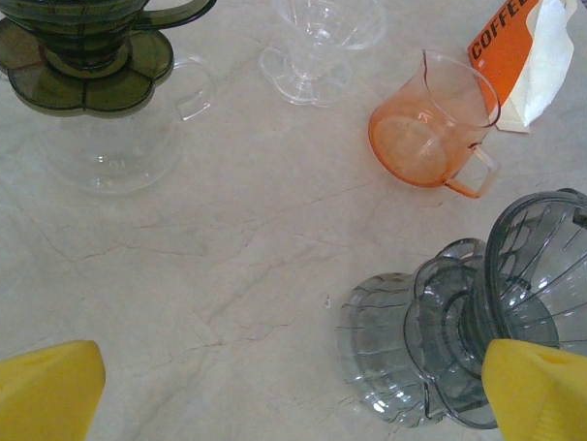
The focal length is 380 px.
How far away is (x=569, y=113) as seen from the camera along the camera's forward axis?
49.6cm

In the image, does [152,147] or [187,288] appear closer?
[187,288]

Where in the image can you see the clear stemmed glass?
(324,32)

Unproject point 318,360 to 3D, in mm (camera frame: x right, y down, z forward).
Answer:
(18, 103, 283)

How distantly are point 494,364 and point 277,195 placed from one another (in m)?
0.255

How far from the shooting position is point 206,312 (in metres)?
0.276

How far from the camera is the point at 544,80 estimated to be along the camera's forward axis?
411 mm

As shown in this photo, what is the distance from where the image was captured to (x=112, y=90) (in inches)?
8.47

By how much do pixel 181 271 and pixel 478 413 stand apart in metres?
0.207

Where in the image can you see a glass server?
(113,156)

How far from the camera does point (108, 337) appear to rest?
0.252 meters

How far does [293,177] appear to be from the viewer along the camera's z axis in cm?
34.2

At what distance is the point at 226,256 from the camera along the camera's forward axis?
296 mm

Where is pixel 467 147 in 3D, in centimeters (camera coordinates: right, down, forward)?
(14.7, -6.1, 32.1)

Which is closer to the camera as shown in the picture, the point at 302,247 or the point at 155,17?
the point at 155,17

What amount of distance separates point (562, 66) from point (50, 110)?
0.478 meters

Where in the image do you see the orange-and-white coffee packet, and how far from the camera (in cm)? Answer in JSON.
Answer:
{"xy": [528, 42], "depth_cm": 39.7}

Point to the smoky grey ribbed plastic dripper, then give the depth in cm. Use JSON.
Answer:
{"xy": [528, 274], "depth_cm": 19.8}

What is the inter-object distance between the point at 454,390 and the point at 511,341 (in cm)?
13.0

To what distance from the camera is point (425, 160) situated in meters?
0.352

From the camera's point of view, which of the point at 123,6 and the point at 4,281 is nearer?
the point at 123,6
